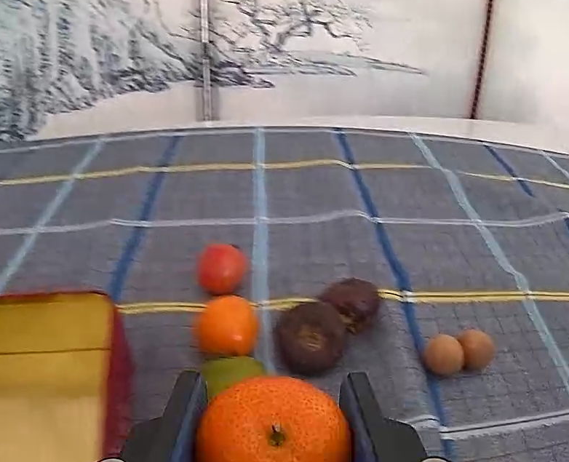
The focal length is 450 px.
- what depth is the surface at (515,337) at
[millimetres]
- Its depth is about 274 millimetres.
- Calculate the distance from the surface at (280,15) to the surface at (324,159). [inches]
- Around 12.4 inches, point to point.
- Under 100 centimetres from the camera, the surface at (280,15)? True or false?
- true
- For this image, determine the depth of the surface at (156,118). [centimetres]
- The depth is 70.9 centimetres.
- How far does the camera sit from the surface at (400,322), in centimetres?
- It's about 28.1 centimetres away.
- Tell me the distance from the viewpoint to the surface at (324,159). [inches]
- The depth is 19.7 inches.
